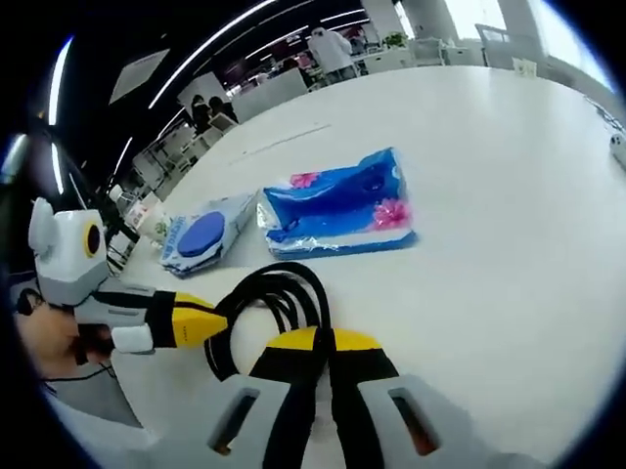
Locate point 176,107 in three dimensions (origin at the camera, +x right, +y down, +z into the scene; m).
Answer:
(-3.895, -3.446, 3.610)

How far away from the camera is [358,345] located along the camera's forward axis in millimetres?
88

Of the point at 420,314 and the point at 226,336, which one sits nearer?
the point at 420,314

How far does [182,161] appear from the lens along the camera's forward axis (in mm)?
3778

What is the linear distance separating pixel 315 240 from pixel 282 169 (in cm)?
17.9

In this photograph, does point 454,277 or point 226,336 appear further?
point 226,336

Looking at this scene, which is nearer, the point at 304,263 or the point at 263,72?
the point at 304,263

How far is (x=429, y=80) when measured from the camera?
39.3 centimetres

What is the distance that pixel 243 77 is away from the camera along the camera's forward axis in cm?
247.9

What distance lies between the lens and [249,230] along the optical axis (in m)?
0.23

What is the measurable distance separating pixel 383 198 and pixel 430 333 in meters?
0.11

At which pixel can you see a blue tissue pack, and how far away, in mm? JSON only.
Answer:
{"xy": [337, 207], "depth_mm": 178}

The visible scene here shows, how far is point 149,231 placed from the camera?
10.67 inches

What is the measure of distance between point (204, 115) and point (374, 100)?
332.7 cm

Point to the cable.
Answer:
(279, 298)

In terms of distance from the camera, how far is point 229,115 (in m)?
2.39

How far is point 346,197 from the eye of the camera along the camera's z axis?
0.17 metres

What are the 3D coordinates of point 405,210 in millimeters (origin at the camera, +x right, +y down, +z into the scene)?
(65, -21, 152)
